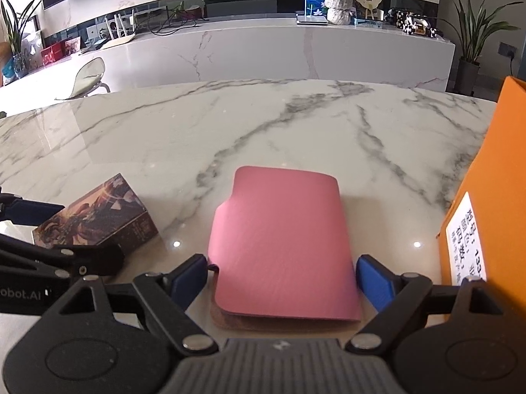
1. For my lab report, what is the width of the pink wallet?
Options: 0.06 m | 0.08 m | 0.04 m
0.08 m
